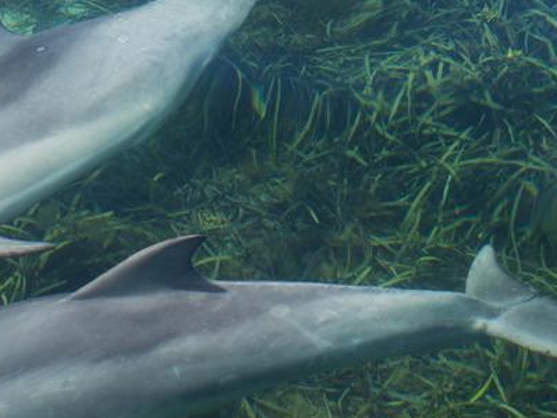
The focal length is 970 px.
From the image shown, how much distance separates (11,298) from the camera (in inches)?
171

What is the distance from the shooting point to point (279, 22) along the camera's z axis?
533 cm

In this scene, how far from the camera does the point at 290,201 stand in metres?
4.57

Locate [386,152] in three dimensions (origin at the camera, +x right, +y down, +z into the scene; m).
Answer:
(0.52, -0.27, 4.62)

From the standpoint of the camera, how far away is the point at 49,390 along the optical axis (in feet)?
11.1

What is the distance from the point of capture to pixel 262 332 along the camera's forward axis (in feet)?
11.6

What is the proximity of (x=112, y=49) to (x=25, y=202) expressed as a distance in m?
0.80

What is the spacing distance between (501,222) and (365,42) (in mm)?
1364

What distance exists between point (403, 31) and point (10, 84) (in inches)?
82.5

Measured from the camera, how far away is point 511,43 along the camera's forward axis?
4.95m

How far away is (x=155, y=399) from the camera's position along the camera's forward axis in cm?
344

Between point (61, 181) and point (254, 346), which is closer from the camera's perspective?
point (254, 346)

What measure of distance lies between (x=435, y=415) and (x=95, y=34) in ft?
7.31

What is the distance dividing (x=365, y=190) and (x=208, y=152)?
2.67 ft

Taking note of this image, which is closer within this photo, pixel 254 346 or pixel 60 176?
pixel 254 346

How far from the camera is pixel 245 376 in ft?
11.5

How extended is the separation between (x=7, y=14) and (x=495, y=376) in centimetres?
353

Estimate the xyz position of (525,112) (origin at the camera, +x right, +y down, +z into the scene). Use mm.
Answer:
(1223, -476, 4657)

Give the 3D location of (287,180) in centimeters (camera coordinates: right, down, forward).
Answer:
(5, -14, 465)

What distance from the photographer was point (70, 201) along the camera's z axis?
15.3ft
